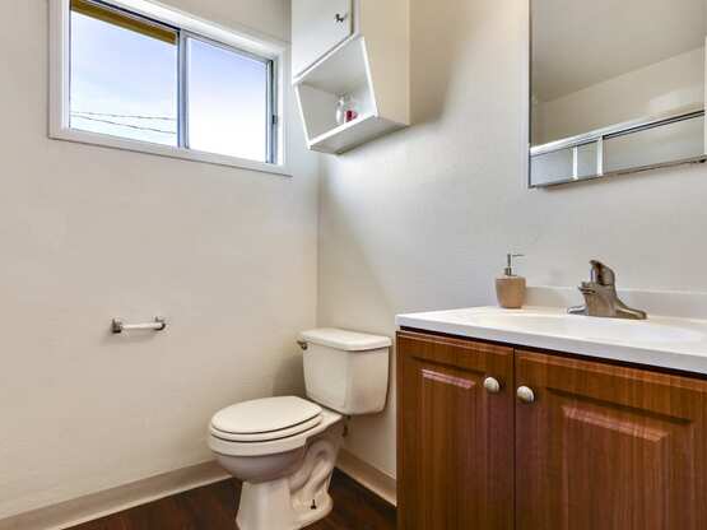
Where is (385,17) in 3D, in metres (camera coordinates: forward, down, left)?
(1.64, -1.00, -0.13)

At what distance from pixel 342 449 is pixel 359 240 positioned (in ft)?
3.53

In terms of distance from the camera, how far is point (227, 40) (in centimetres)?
209

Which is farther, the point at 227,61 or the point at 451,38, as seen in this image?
the point at 227,61

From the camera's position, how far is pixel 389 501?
1769 millimetres

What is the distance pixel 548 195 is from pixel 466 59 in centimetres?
62

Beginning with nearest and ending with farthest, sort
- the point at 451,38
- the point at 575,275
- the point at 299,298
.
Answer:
1. the point at 575,275
2. the point at 451,38
3. the point at 299,298

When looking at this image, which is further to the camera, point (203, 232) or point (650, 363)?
point (203, 232)

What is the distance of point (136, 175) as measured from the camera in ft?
5.80

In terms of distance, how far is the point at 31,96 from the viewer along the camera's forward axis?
5.10ft

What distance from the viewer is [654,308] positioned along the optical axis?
1.03 metres

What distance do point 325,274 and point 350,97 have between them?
924mm

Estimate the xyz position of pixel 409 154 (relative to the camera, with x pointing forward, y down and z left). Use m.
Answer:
(1.72, -0.47, -0.24)

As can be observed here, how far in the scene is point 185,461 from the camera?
1.88m

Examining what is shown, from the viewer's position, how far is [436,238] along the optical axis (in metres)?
1.60

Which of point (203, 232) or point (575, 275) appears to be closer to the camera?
point (575, 275)

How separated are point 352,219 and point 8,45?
1516 millimetres

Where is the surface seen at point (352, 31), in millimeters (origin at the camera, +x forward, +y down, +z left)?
(1570, -905, 5)

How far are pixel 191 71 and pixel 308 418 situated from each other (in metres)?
1.75

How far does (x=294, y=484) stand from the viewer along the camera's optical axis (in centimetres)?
169

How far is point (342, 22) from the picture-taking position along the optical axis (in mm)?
1612

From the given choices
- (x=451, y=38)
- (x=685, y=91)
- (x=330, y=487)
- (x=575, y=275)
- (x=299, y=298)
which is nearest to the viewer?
(x=685, y=91)

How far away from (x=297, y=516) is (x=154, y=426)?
2.46 feet
